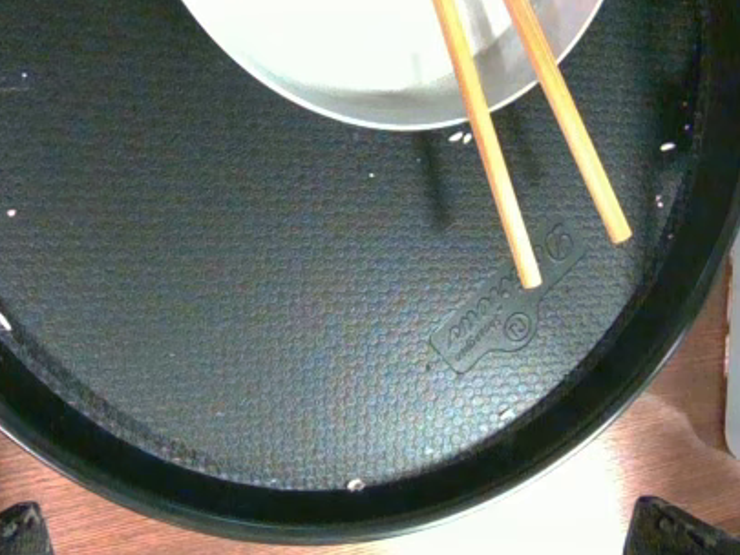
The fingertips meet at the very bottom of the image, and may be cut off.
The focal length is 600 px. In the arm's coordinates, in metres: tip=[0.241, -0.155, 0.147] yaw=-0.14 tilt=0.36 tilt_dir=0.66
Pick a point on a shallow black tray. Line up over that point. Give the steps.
Shallow black tray: at (258, 345)
Spot straight below the gripper: (242, 332)
Gap right in the picture ~ 0.007 m
Gap up in the picture ~ -0.005 m
Picture right, in the arm's axes = (cos(yaw), sin(yaw)) = (cos(-0.14), sin(-0.14)) = (0.990, -0.140)
Picture up, in the arm's axes = (-sin(yaw), cos(yaw)) = (0.140, 0.990)
Move = gap right * picture right + gap up * picture up = 0.007 * (0.990, -0.140) + (-0.005) * (0.140, 0.990) = (0.006, -0.006) m
New position = tip + move = (0.241, -0.155) + (0.006, -0.006) = (0.247, -0.161) m
Distance to move = sqrt(0.006**2 + (-0.006)**2) = 0.008 m
Lined up before moving (within 0.02 m)? 0.008 < 0.02, so yes
